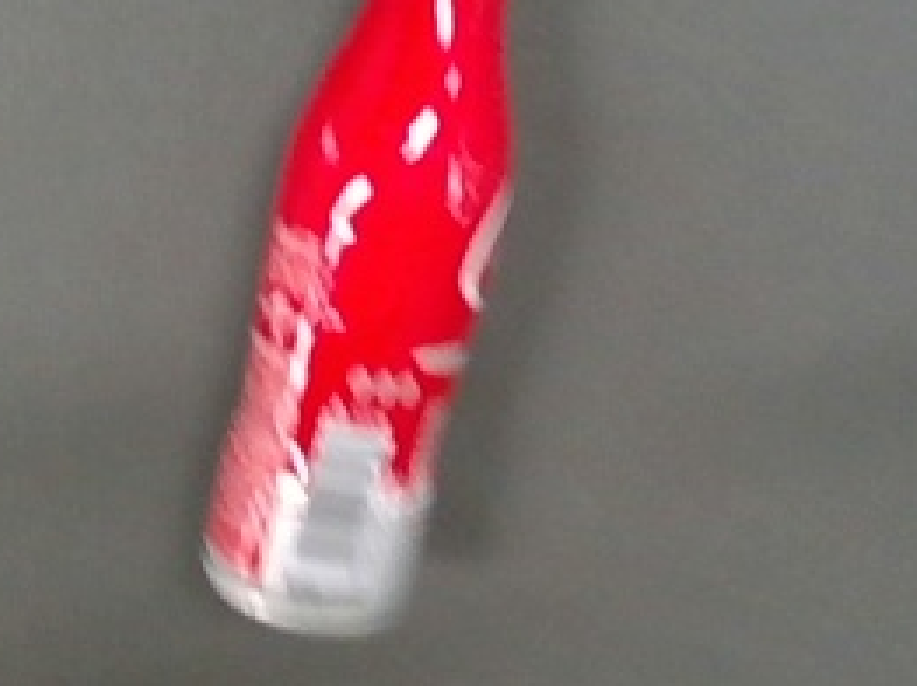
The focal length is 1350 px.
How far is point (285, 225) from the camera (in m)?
0.307
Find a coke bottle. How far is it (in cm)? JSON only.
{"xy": [400, 155], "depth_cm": 29.2}
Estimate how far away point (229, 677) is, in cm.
37.4
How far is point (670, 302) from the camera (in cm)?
34.9
